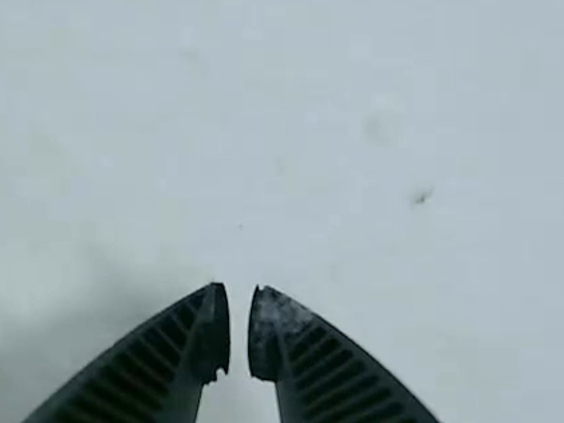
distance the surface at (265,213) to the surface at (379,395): 7.2 cm.
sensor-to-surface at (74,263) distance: 14.3 cm.
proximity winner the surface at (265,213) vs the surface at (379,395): The surface at (379,395).
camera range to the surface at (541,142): 19.6 cm.
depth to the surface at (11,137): 14.1 cm.
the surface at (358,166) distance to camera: 17.2 cm.
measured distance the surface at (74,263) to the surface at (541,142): 14.7 cm.
